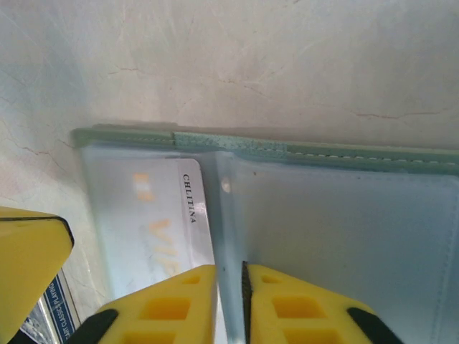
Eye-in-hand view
Input: Gripper-to-pale credit card seen at x=148, y=202 alignment offset, please.
Output: Left 34 mm and up 9 mm
Input: How far does the hand have to reach forward to get level with the pale credit card seen at x=148, y=202?
Output: About 33 mm
